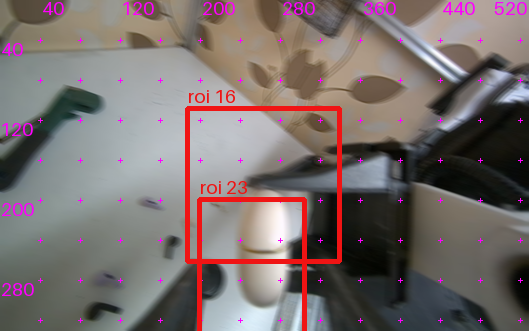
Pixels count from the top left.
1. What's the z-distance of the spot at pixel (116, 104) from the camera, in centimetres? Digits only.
41.8
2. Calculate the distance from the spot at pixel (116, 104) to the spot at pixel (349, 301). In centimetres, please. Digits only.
53.7
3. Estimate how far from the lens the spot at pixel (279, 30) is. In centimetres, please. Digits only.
63.6
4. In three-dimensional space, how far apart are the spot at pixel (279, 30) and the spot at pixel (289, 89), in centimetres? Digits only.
18.4
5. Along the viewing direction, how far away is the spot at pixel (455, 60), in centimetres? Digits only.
49.3
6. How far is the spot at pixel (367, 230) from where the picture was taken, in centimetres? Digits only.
12.0
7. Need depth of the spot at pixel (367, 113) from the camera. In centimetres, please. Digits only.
64.1
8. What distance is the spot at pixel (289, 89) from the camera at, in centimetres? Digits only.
71.1
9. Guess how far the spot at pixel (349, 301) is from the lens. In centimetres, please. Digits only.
6.7
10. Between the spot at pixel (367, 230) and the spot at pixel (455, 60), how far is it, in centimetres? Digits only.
65.6
